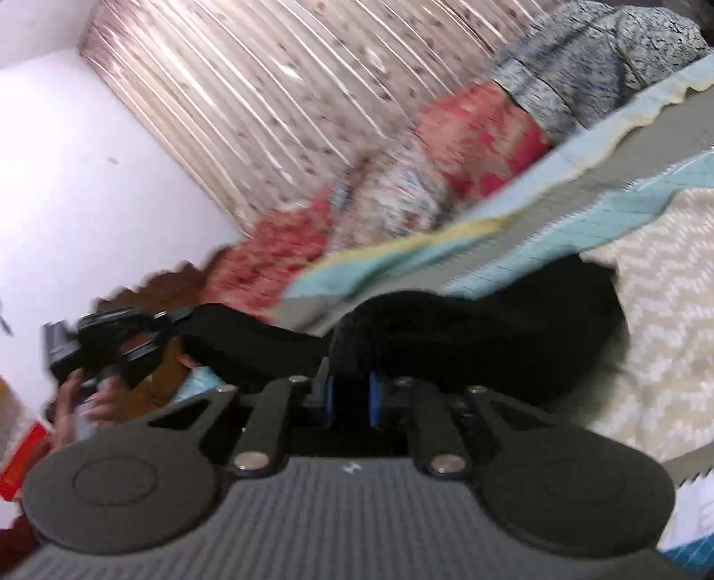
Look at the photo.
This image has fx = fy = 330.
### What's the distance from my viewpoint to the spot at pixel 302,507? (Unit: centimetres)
I'd estimate 4.5 cm.

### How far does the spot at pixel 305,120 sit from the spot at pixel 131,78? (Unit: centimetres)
121.8 cm

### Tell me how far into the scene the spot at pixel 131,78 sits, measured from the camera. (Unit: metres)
Maybe 1.383 m.

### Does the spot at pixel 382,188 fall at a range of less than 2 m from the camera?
yes

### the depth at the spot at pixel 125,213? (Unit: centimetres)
Estimated at 130.4 cm.

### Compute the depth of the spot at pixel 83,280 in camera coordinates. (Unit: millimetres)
Depth: 1099 mm.

